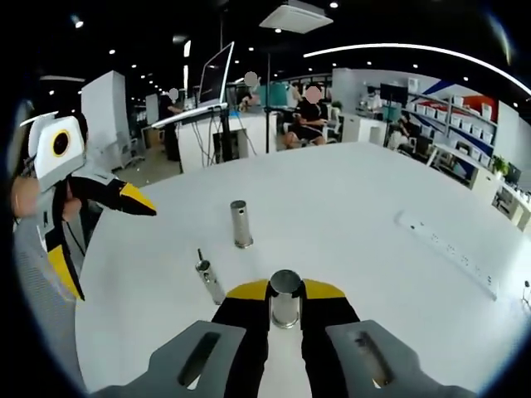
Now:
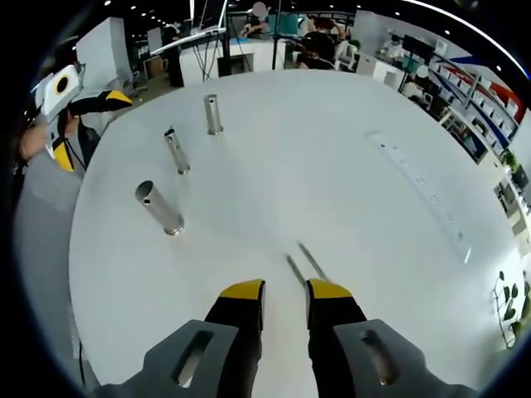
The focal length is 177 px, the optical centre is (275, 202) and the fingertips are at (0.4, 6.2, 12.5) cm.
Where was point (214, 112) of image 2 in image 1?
[244, 223]
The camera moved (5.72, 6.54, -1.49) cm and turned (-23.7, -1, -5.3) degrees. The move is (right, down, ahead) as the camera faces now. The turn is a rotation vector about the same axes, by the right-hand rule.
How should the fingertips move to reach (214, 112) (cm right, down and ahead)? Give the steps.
Match in image 1: (244, 223)
Lens distortion: too large to triangulate
Estimated depth ≈ 22.6 cm
Right of the camera ≈ -9.1 cm
Down from the camera ≈ -13.4 cm
Offset = (right, down, depth) − fingertips = (-9.1, -13.4, 22.6) − (0.4, 6.2, 12.5) = (-9.5, -19.6, 10.1) cm
Between the fingers? no
